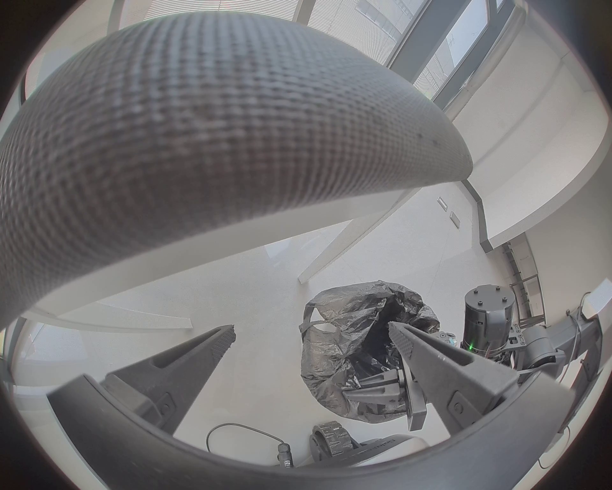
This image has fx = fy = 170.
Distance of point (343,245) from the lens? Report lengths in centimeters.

Maybe 24.7 cm.

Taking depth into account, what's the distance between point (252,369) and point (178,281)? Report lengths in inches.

About 11.5 in apart.

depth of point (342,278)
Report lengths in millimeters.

It's roughly 514 mm from the lens.

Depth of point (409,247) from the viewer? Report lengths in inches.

Depth: 26.9 in.

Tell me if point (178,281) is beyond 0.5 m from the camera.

no

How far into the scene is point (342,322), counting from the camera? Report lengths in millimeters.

I'd estimate 205 mm.

